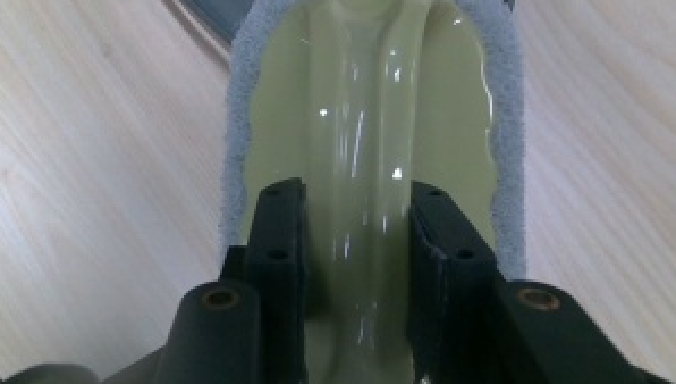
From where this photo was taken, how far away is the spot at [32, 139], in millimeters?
242 mm.

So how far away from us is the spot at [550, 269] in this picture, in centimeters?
25.3 cm.

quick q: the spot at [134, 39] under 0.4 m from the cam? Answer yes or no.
Yes.

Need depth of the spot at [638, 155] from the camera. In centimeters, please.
24.9 cm.

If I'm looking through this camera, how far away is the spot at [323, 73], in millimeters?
93 mm.

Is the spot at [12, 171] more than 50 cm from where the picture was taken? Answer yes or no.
No.

